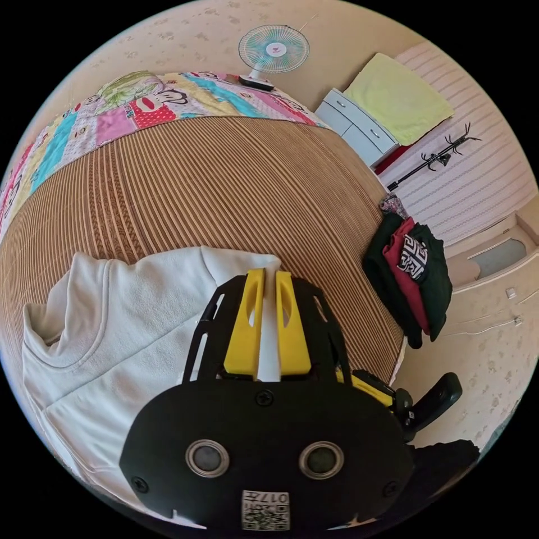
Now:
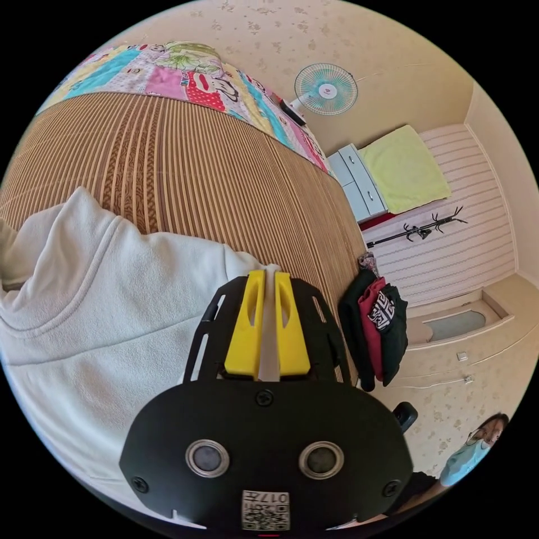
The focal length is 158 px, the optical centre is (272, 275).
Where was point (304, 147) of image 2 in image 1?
[278, 110]
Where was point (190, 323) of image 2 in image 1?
[188, 324]
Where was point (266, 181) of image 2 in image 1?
[238, 163]
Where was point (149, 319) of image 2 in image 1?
[154, 328]
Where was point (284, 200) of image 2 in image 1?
[265, 173]
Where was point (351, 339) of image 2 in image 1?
[385, 295]
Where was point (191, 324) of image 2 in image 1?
[189, 325]
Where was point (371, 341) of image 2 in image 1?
[409, 293]
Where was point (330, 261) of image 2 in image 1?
[341, 216]
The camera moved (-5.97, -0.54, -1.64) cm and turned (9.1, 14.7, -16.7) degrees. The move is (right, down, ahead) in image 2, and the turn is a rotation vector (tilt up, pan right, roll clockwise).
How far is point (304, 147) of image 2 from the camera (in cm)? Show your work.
Match in image 1: (278, 110)
Lens distortion: too large to triangulate
Depth by eye ≈ 57.8 cm
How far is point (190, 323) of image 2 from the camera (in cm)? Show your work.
Match in image 1: (188, 324)
Lens distortion: too large to triangulate
Depth by eye ≈ 12.7 cm
